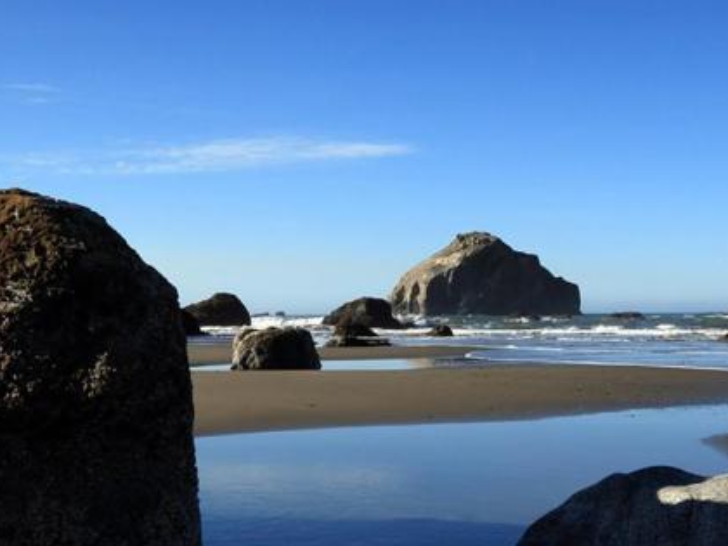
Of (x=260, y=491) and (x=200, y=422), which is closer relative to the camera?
(x=260, y=491)

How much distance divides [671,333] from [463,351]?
70.7 feet

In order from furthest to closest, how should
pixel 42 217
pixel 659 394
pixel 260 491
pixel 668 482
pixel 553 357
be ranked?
pixel 553 357 → pixel 659 394 → pixel 260 491 → pixel 668 482 → pixel 42 217

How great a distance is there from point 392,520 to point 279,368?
19.8m

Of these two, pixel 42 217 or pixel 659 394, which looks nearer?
pixel 42 217

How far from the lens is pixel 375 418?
1711 centimetres

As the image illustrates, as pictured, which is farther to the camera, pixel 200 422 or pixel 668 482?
pixel 200 422

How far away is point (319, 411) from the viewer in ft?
59.3

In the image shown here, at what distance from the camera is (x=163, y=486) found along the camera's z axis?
6174mm

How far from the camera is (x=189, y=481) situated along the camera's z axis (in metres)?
6.32

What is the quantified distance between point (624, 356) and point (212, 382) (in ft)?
53.7

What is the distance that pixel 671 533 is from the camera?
22.9 ft

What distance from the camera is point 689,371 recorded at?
1024 inches

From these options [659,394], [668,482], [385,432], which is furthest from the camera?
[659,394]

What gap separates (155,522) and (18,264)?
1531 millimetres

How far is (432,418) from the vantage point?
1711cm

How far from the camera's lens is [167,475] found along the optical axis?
20.3ft

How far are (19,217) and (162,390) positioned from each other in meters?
1.22

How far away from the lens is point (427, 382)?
23.5 metres

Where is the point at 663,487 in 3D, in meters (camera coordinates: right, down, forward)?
(2.03, 1.46, 7.46)

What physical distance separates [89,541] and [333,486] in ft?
16.6

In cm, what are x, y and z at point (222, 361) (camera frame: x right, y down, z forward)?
(-412, 263, 3401)

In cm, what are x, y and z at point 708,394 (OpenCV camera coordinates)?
(647, 229, 2065)
